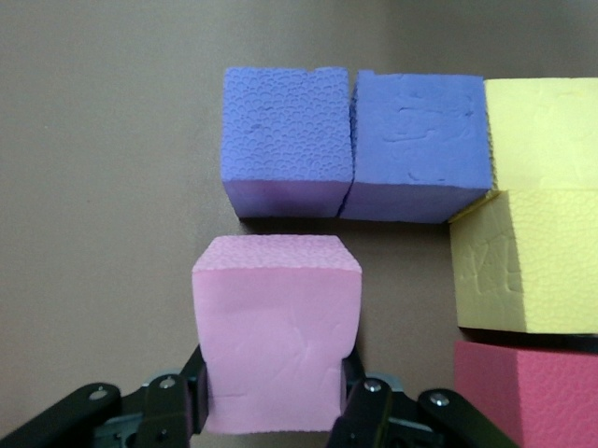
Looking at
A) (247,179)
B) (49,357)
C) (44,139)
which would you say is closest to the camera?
(247,179)

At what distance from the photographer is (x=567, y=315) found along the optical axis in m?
0.142

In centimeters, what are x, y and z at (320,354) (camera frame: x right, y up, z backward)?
(0.7, -4.5, -13.0)

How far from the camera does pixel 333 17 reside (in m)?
0.253

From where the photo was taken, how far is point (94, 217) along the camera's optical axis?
21.7 centimetres

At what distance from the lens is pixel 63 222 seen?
21.6 centimetres

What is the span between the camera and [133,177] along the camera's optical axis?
0.732 feet

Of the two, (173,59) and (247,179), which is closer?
(247,179)

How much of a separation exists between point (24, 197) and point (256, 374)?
19.2 cm

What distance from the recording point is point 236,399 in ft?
0.427

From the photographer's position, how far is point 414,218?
20.9cm

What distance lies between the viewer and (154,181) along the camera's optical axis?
0.223m

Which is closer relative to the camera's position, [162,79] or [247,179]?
[247,179]

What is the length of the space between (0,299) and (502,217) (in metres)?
0.268

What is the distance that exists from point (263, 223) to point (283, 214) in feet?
0.050

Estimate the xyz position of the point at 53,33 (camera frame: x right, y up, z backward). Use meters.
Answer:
(-0.171, 0.134, -0.248)
